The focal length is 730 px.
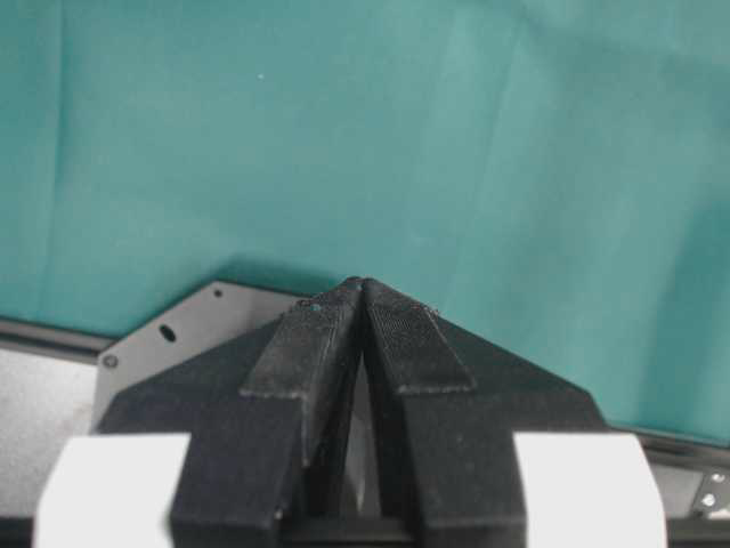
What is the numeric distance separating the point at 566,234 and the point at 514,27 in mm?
128

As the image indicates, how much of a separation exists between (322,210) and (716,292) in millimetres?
260

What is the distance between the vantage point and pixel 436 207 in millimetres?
440

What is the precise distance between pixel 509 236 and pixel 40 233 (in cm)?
28.4

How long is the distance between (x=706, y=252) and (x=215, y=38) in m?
0.33

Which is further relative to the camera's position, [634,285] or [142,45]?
[634,285]

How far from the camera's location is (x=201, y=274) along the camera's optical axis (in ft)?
1.46

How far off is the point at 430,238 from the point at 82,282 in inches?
8.47

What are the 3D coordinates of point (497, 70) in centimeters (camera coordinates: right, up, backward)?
(8.4, 11.4, -41.6)

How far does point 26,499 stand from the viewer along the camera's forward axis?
49.4cm

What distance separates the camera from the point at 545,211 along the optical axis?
17.49 inches

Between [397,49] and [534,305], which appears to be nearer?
[397,49]

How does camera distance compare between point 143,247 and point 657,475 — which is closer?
point 143,247

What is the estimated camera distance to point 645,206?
44.6 cm

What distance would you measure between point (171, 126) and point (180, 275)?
91 millimetres

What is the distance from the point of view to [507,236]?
44.8 cm

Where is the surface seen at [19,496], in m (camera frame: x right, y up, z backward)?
(-0.227, -0.155, -0.493)

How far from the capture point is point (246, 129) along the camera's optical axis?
1.378 ft

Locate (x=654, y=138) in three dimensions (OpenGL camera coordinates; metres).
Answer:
(0.181, 0.078, -0.433)

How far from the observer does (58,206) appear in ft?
1.41

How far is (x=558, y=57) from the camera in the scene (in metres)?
0.42
